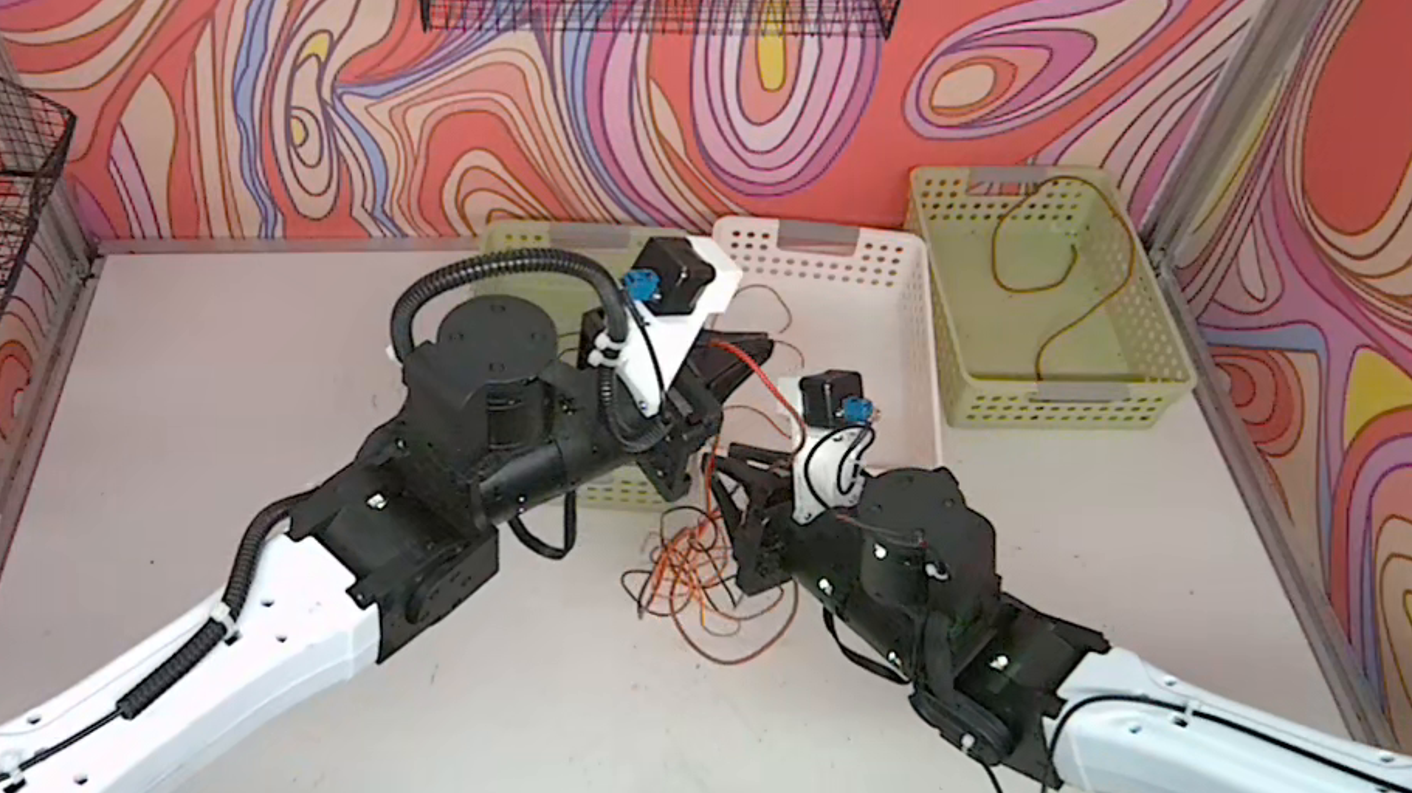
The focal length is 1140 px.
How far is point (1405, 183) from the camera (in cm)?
92.3
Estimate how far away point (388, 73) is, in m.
1.121
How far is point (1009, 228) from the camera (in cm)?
124.9
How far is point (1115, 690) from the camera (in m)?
0.570
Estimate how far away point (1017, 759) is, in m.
0.607
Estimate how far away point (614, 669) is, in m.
0.920
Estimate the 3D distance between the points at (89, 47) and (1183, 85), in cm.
108.5
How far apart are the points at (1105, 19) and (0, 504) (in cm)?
115.1
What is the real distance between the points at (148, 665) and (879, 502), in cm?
37.8
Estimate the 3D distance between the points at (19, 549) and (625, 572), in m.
0.539
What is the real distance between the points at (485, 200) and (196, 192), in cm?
31.2
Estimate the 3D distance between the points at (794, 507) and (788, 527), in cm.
1.5
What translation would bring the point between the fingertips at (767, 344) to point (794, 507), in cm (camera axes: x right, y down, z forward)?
2.2, 10.0, 3.4
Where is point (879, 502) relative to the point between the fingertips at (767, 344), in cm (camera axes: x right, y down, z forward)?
5.2, 8.7, -5.0
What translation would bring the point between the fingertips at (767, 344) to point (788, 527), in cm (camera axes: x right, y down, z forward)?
1.9, 11.4, 4.0
